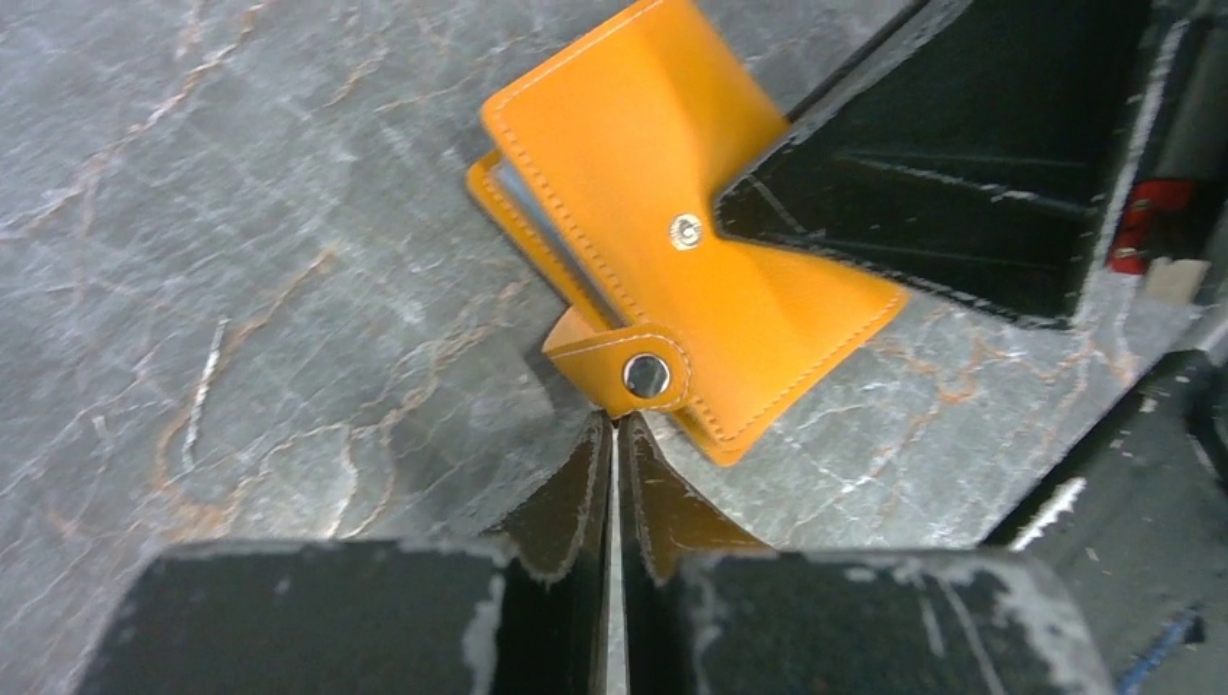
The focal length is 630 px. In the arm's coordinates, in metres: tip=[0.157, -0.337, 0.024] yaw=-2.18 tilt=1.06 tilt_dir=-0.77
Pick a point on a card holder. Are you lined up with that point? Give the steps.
Card holder: at (710, 322)
Spot straight below the gripper: (600, 429)
Error right in the image ≈ 0.026 m
Error up in the image ≈ 0.026 m
Image right, in the arm's axes = (cos(yaw), sin(yaw)) = (cos(-2.18), sin(-2.18)) = (-0.572, -0.820)
Image up, in the arm's axes = (-sin(yaw), cos(yaw)) = (0.820, -0.572)
Move = error right * image right + error up * image up = 0.026 * (-0.572, -0.820) + 0.026 * (0.820, -0.572) = (0.006, -0.036) m
Goal = tip + move = (0.157, -0.337) + (0.006, -0.036) = (0.163, -0.373) m
Distance to move = sqrt(0.006^2 + (-0.036)^2) = 0.036 m
Lined up (within 0.02 m)? 0.036 >= 0.02, so no
